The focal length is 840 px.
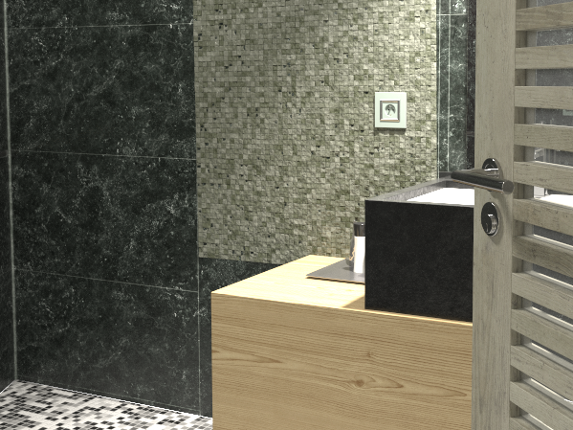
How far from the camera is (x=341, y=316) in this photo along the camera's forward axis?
8.15ft

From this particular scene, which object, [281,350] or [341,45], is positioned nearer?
[281,350]

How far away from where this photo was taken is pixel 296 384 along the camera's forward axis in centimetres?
260

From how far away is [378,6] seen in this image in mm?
2968

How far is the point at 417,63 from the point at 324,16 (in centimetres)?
41

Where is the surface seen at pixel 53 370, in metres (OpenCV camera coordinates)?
(-1.05, 0.70, 4.04)

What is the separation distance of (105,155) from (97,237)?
37 centimetres

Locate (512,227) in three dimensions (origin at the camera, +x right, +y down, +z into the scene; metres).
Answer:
(0.40, 0.02, 1.44)

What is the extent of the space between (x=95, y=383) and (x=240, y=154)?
51.4 inches

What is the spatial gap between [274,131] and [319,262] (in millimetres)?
550

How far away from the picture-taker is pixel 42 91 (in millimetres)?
3849

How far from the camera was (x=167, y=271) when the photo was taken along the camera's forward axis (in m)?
3.63

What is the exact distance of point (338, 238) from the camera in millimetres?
3188

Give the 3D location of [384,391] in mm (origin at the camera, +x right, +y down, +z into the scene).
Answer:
(284, 508, 2448)

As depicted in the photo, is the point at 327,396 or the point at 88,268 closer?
the point at 327,396

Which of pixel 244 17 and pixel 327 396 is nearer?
pixel 327 396

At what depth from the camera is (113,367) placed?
3.85 metres

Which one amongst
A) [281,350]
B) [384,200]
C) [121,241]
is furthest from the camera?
[121,241]

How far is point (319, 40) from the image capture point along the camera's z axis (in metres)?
3.11

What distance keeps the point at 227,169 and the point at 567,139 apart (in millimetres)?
2242

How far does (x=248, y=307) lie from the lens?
2650mm

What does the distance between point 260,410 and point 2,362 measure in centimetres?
178

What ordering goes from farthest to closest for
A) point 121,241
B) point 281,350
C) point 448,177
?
point 121,241 > point 448,177 > point 281,350
